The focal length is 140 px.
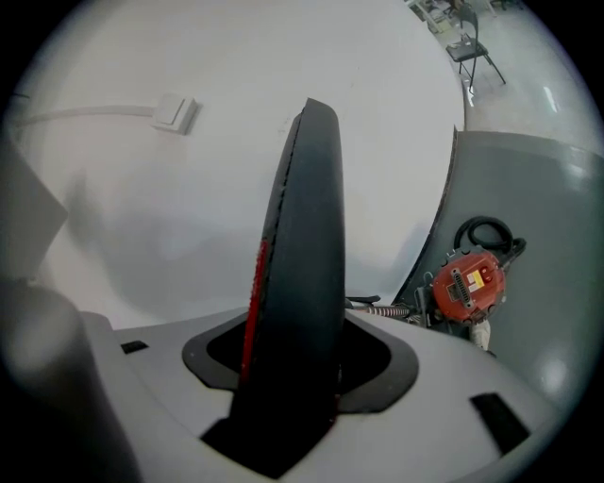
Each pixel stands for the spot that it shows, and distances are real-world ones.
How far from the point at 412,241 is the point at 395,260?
147 mm

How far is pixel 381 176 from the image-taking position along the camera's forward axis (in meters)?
0.432

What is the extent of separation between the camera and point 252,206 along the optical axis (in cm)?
33.7

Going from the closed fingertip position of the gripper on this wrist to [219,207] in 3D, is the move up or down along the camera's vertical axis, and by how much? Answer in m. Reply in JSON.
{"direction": "up", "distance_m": 0.138}

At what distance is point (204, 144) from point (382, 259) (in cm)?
71.0

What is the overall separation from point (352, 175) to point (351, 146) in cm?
8.9

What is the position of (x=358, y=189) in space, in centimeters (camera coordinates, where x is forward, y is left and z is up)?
(41.7, -17.5, 16.8)

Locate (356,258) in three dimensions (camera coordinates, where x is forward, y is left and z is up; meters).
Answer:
(0.501, -0.196, -0.061)

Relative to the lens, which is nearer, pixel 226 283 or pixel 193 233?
pixel 193 233

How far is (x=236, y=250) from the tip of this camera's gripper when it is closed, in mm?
303

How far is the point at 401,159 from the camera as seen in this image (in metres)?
0.438

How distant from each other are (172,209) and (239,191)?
175 mm

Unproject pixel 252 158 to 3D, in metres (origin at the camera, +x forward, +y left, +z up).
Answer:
(0.300, 0.119, 0.198)

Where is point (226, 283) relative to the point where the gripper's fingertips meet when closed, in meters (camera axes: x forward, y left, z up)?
(0.267, 0.210, -0.066)

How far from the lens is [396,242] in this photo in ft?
1.846

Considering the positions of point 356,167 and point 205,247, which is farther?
point 356,167

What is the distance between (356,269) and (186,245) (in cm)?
55.3

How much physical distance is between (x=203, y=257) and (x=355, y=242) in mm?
470

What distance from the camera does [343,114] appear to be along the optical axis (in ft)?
1.067

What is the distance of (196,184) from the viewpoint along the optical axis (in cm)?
27.5

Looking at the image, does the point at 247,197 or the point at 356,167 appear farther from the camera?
the point at 356,167

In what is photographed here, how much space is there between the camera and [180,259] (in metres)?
0.309

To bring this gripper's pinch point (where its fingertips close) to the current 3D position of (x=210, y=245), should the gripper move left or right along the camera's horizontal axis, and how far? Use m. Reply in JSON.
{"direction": "left", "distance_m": 0.229}

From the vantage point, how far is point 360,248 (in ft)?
1.620

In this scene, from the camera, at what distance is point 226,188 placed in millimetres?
303
